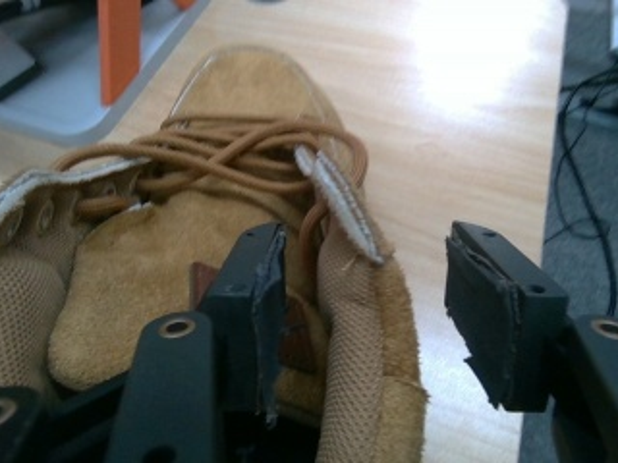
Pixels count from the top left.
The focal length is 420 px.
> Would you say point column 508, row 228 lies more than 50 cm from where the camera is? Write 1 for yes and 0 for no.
0
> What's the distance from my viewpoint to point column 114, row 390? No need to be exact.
6 cm
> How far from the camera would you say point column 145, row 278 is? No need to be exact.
12 cm
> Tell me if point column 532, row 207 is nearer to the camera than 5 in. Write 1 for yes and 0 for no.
0
